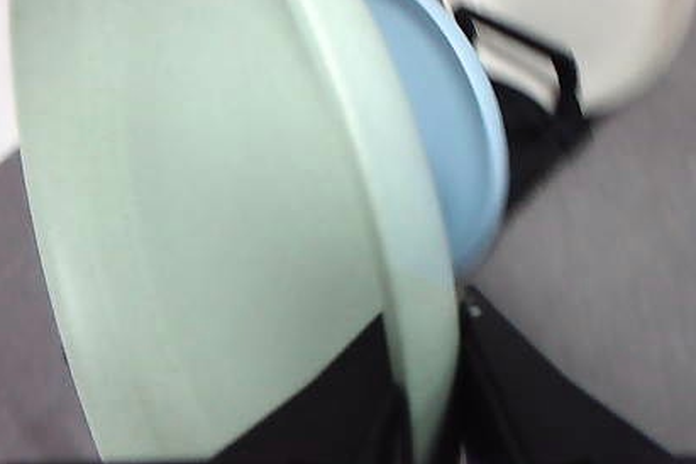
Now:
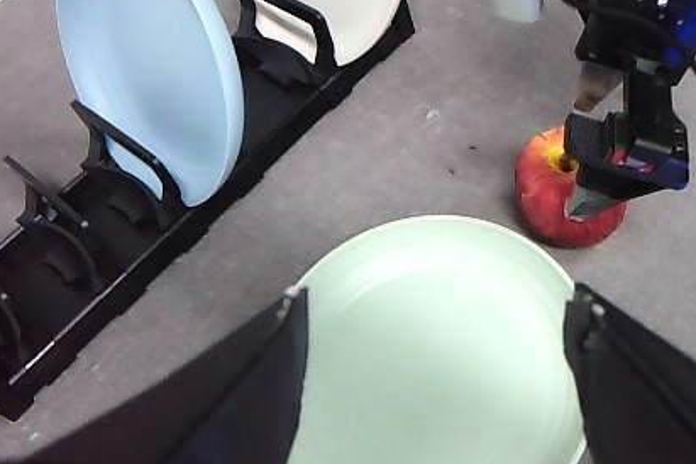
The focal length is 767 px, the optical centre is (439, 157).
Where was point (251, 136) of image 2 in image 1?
hidden
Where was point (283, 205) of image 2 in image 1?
[528, 280]
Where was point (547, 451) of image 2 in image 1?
out of view
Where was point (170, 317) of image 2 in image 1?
hidden
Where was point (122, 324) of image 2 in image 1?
hidden
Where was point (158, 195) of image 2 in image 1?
hidden
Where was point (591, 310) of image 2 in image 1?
on the gripper
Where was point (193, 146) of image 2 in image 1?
hidden
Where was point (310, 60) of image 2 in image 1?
[546, 101]
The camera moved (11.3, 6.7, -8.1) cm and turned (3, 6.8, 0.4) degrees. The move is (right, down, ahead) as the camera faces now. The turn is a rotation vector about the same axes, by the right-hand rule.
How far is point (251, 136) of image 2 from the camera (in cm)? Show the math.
In image 1: hidden, so can't triangulate
Depth by eye ≈ 58.5 cm
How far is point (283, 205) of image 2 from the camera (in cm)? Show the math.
In image 1: (528, 280)
Lens distortion: small
Corrected for the turn = (528, 280) rotated by (-3, -6.8, -0.4) degrees = (438, 320)
Disparity in x = 438 - 283 = 155 px
Pixels from centre = 438 - 439 = -1 px
Depth = (focal length * move right - pixels from centre * move ahead) / disparity = (767 * 11.3 - (-1) * (-8.1)) / 155 = (8667.1 - 8.1) / 155 = 8659 / 155 = 55.9 cm
